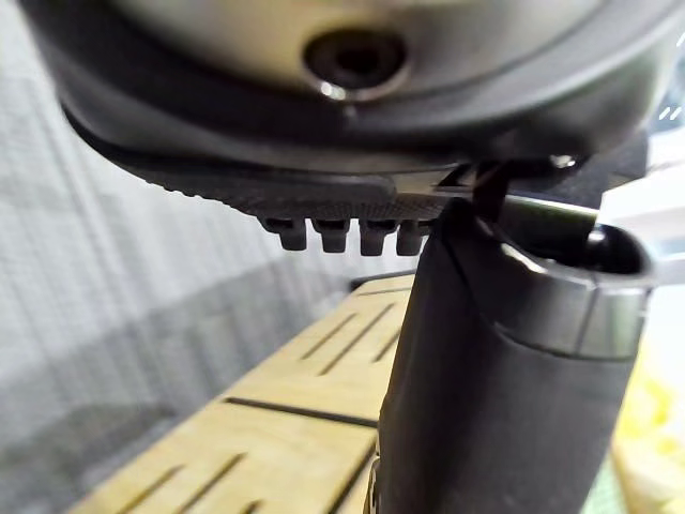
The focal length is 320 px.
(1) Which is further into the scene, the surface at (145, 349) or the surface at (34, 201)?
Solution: That would be the surface at (145, 349).
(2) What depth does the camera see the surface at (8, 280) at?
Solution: I'd estimate 51.3 cm.
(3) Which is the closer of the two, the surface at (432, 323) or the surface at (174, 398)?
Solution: Going with the surface at (432, 323).
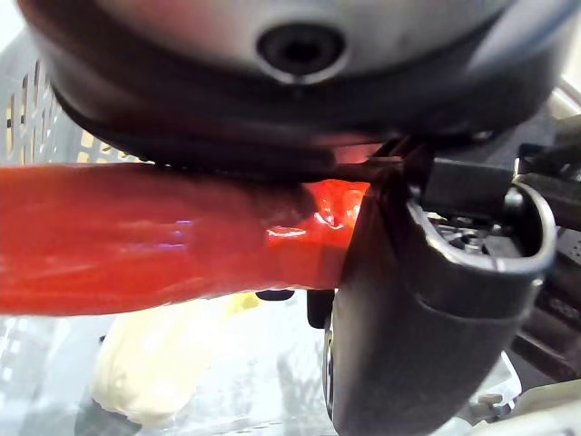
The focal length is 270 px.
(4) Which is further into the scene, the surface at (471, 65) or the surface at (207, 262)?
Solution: That would be the surface at (207, 262).
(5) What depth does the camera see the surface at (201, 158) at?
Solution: I'd estimate 6.5 cm.
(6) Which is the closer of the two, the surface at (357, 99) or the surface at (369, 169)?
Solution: Going with the surface at (357, 99).
